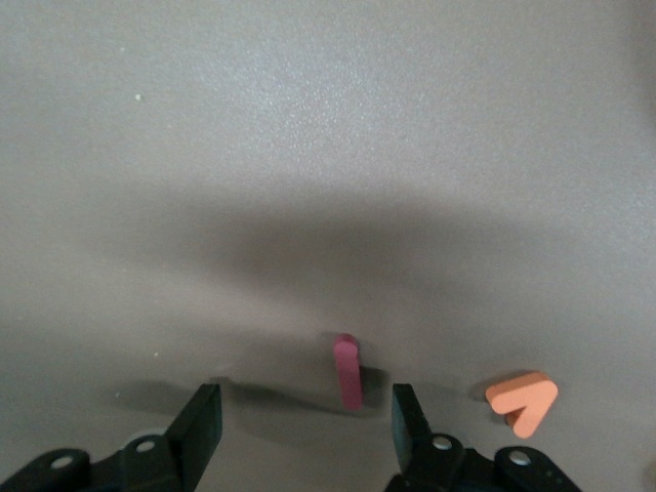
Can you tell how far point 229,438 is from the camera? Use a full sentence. Looking through the camera, point 229,438 is about 16.2 cm away.
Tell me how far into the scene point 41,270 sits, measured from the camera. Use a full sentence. From the viewpoint of this photo, point 41,270 is 14.7 cm away.
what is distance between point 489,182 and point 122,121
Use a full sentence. A string stretched from point 489,182 to point 122,121 would measure 13.0 cm.
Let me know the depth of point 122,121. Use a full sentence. In camera coordinates, point 122,121 has a depth of 13.6 cm.
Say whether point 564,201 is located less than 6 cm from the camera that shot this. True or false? False.
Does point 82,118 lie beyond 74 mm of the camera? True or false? True.
